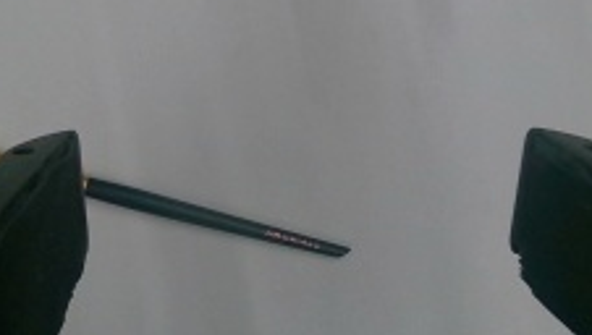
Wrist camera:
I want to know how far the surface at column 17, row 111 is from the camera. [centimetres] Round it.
Roughly 20 centimetres.
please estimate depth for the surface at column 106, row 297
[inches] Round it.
Roughly 8 inches.
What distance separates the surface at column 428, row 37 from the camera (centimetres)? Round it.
Roughly 25 centimetres.
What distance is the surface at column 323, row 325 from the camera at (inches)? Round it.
Roughly 10 inches.
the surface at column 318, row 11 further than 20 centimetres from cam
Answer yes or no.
Yes.
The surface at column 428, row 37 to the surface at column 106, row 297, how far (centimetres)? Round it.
Roughly 17 centimetres.
